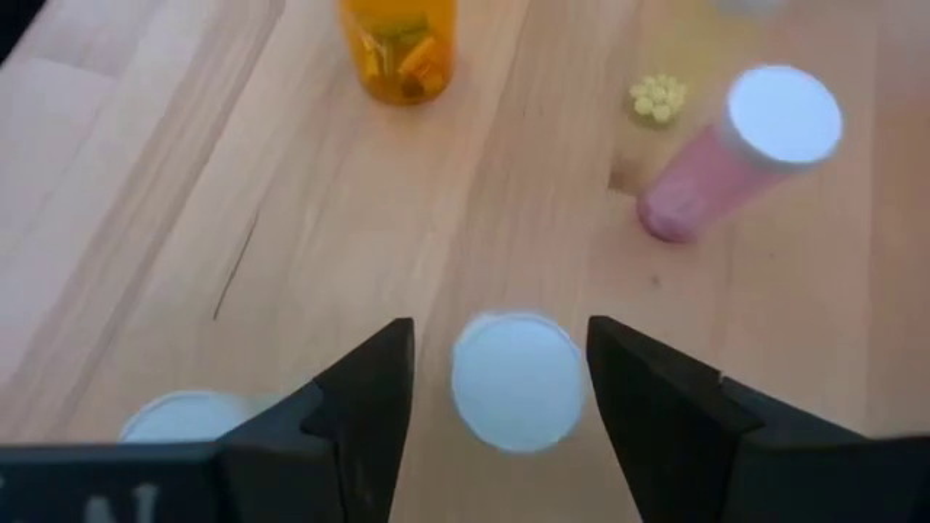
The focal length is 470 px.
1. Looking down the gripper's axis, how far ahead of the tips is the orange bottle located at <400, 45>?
2.5 in
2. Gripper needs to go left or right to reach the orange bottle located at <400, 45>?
left
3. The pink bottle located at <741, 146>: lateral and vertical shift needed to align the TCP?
right: 2.1 in, up: 1.7 in
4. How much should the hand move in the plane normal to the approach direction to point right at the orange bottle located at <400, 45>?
left: 1.2 in, up: 2.6 in
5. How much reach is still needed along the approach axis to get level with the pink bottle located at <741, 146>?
0.6 in
